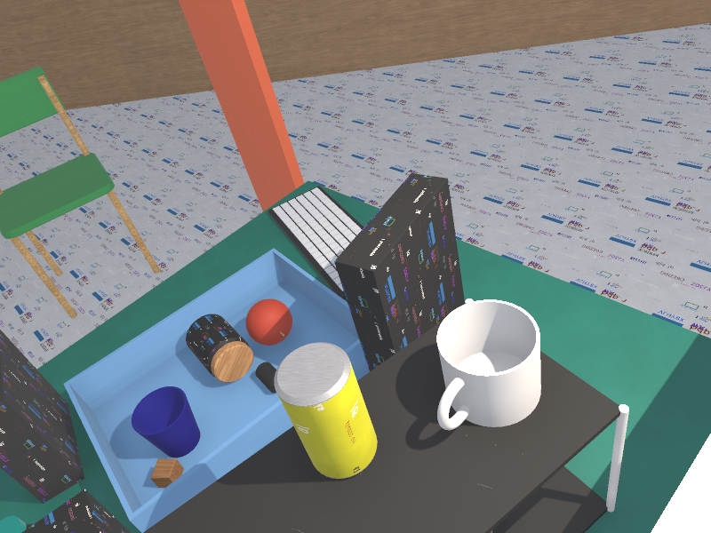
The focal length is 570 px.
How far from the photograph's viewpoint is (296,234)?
1.144 meters

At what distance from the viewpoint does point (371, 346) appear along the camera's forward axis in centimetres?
73.8

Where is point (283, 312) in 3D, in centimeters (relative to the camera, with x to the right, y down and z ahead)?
(-11.6, 7.3, 90.9)

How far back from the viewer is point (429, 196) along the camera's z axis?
2.328ft

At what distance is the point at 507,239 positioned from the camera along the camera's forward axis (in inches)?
84.76

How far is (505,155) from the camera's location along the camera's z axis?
2.593 metres

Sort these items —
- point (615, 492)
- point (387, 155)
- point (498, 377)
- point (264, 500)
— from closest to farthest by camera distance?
point (498, 377)
point (264, 500)
point (615, 492)
point (387, 155)

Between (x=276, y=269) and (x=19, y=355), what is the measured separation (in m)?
0.425

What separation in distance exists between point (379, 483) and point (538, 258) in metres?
1.670

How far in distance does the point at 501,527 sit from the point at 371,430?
9.51 inches

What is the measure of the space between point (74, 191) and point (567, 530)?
2.173 metres

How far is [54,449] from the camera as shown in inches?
30.53

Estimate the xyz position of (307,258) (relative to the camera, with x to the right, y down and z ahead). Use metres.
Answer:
(-0.093, -0.015, 1.092)

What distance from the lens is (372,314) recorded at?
0.684 meters

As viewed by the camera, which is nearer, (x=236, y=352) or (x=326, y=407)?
(x=326, y=407)

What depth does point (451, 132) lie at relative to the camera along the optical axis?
2.854 m

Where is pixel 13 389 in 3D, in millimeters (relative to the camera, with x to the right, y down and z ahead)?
(-453, 163, 753)

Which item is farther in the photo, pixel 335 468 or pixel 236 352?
pixel 236 352

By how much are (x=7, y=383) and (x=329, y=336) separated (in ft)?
1.490

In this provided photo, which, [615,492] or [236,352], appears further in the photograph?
[236,352]

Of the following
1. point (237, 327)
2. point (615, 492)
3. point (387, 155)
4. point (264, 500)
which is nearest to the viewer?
point (264, 500)

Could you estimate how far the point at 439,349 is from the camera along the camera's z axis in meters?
0.515

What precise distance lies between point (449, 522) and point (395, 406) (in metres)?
0.128
